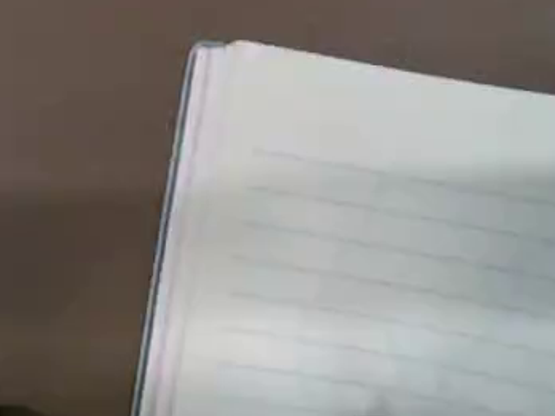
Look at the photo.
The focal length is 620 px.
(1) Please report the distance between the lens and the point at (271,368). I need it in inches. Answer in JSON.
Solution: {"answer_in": 5.4}
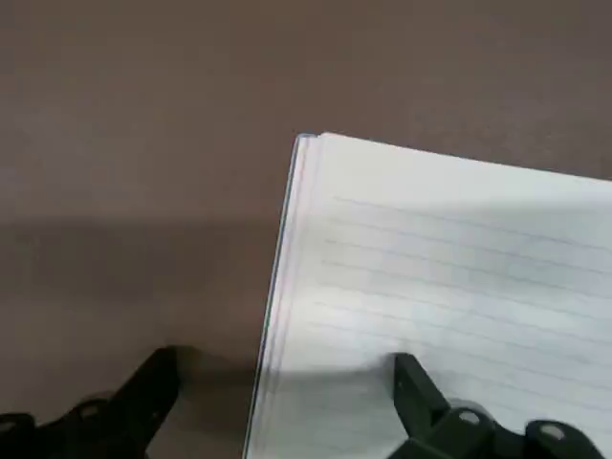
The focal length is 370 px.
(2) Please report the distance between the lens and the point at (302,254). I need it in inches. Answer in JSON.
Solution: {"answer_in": 5.4}
